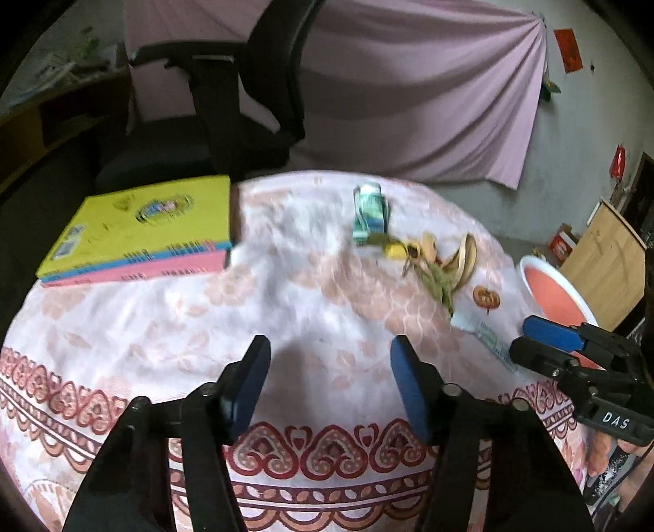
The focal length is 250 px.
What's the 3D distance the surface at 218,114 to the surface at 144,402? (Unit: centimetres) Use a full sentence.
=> Measured in 3D, the distance from the surface at 218,114 to the surface at 144,402 is 37.9 centimetres.
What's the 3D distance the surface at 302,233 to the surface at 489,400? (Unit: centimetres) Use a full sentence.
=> Measured in 3D, the distance from the surface at 302,233 to the surface at 489,400 is 18.8 centimetres.
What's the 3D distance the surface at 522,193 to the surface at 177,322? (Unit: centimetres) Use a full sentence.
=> Measured in 3D, the distance from the surface at 522,193 to the surface at 177,322 is 186.7 centimetres.
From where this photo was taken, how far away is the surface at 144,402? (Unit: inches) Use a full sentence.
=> The surface at 144,402 appears at a camera distance of 2.3 inches.
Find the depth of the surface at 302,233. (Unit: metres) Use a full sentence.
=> The camera is separated from the surface at 302,233 by 0.207 metres.
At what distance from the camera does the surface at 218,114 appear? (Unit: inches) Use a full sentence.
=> Looking through the camera, the surface at 218,114 is about 11.4 inches away.
